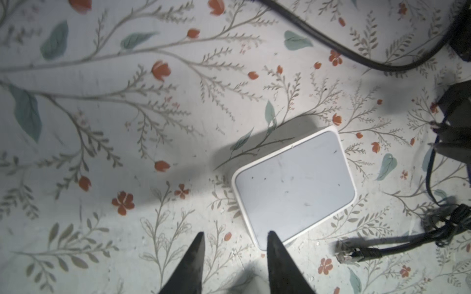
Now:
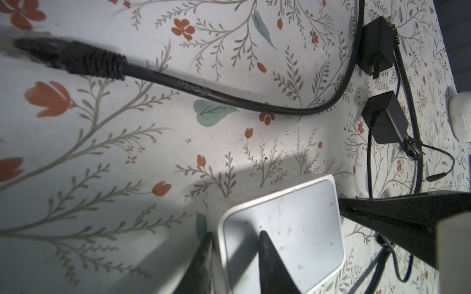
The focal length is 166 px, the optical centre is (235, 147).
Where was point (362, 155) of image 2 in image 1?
[428, 133]
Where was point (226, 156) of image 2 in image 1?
[296, 74]
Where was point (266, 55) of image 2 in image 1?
[348, 13]
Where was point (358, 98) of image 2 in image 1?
[440, 79]
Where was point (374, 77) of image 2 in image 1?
[469, 60]
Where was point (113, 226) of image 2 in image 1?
[225, 83]
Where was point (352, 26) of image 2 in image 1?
[455, 7]
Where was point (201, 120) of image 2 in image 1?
[287, 44]
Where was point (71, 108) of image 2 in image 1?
[223, 13]
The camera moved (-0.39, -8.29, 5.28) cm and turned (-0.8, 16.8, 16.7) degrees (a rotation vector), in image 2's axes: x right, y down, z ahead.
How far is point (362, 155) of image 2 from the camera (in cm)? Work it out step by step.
Same point in image 1: (428, 133)
Lens distortion: small
Corrected for the turn = (428, 133) rotated by (0.8, -16.8, -16.7) degrees = (333, 97)
Disparity in y = 97 − 155 = -58 px
Pixels from centre = 97 − 147 = -50 px
Depth = (focal length × move down − pixels from centre × move ahead) / disparity = (166 × (-8.29) − (-50) × 5.28) / (-58) = (-1376.14 − (-264)) / (-58) = -1112.14 / (-58) = 19.2 cm
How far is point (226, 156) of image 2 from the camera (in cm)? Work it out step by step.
Same point in image 1: (296, 74)
Lens distortion: small, but non-square pixels can throw off triangulation
Depth by eye ≈ 11.7 cm
